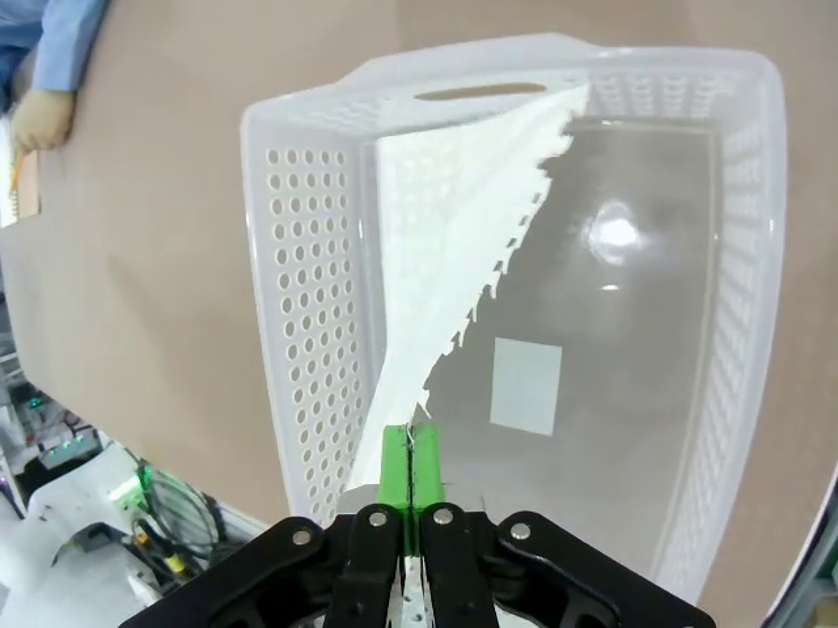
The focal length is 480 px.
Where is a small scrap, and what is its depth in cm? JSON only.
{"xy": [527, 385], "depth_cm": 24.3}
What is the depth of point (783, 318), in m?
0.174
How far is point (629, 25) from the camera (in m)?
0.173
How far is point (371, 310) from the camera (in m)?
0.279
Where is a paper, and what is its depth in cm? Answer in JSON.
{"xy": [452, 250], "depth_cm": 24.2}
